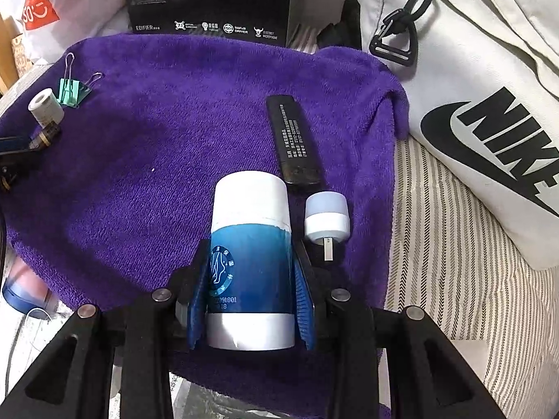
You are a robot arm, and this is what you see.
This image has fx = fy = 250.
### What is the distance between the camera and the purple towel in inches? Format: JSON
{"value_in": 6.4}

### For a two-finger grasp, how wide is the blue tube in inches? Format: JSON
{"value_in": 1.3}

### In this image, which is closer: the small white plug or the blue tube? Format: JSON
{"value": "blue tube"}

